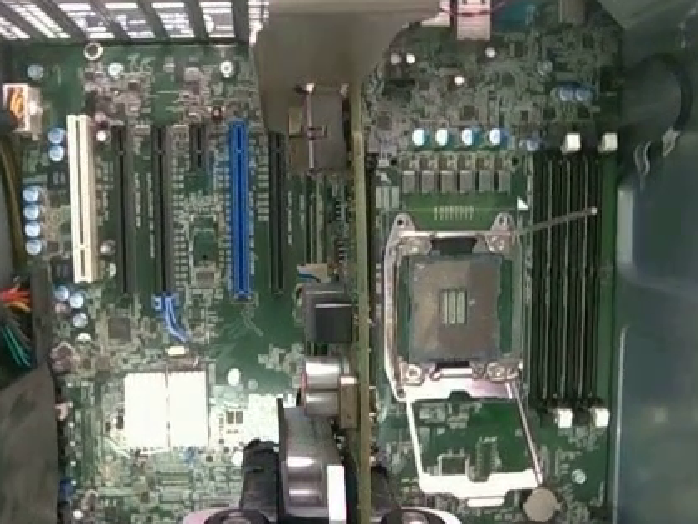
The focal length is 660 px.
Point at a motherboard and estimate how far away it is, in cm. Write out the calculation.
Position in the image: (180, 232)
Endpoints: (52, 291), (610, 265)
Size in pixels = sqrt((610 - 52)^2 + (291 - 265)^2) = 559 px
Actual size: about 30.3 cm
Distance from the camera = focal length * actual size / size in pixels = 660 * 30.3 / 559 = 35.8 cm
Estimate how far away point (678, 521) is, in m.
0.308
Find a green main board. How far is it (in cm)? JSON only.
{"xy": [436, 82], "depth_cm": 34.9}
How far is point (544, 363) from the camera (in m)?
0.362
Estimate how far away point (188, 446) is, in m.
0.360
